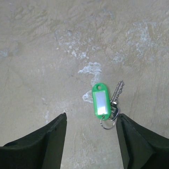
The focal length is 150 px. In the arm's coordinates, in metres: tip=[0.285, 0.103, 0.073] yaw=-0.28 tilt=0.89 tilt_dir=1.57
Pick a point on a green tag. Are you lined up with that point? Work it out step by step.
Green tag: at (101, 99)
Going straight down, the gripper lands at: (106, 118)
Gap right in the picture: about -0.006 m
Gap up in the picture: about 0.024 m
Picture right, in the arm's axes = (cos(yaw), sin(yaw)) = (cos(-0.28), sin(-0.28)) = (0.961, -0.276)
Picture up, in the arm's axes = (-sin(yaw), cos(yaw)) = (0.276, 0.961)
Move = gap right * picture right + gap up * picture up = -0.006 * (0.961, -0.276) + 0.024 * (0.276, 0.961) = (0.001, 0.025) m
Target = tip + move = (0.285, 0.103) + (0.001, 0.025) = (0.286, 0.128) m
Length of the move = sqrt(0.001^2 + 0.025^2) = 0.025 m
Lined up (within 0.02 m)? 0.025 >= 0.02, so no
